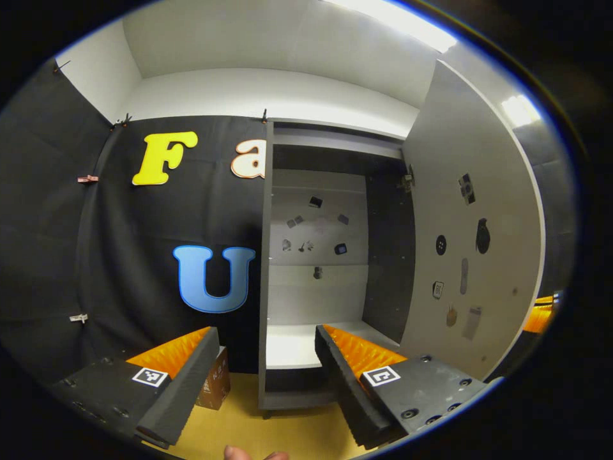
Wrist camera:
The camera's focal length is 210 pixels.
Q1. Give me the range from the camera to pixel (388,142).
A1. Approximately 51.6cm

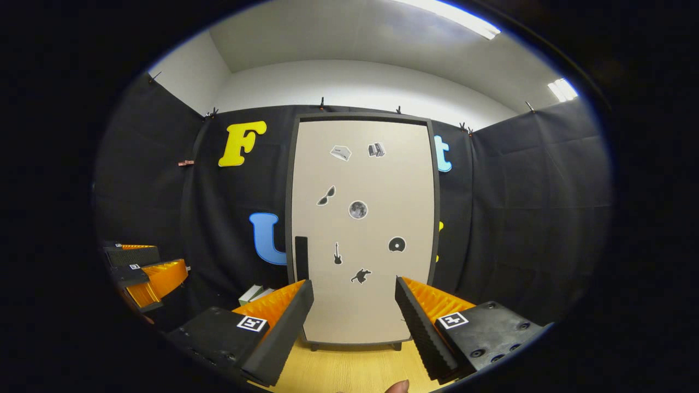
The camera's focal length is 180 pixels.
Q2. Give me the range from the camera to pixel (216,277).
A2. Approximately 69.0cm

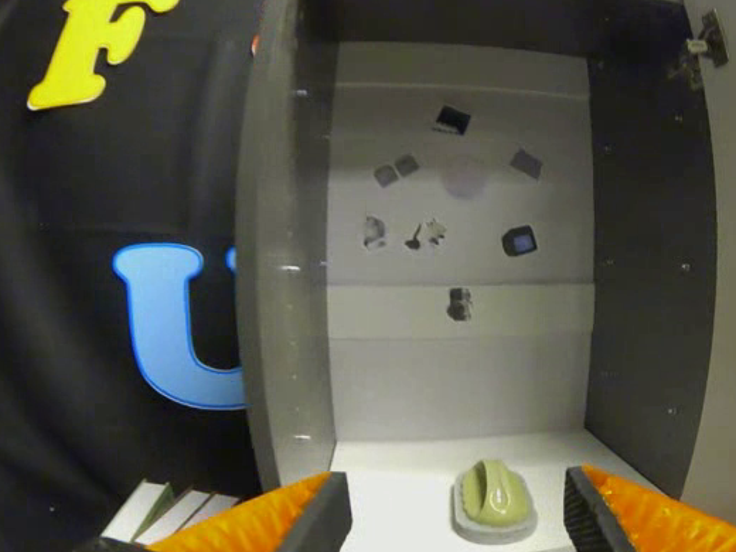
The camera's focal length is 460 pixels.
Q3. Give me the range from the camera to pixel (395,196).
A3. Approximately 59.0cm

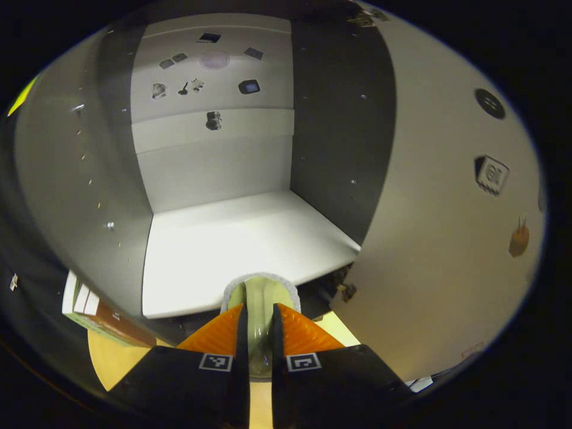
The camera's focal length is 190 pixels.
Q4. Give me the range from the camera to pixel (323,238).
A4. Approximately 34.5cm

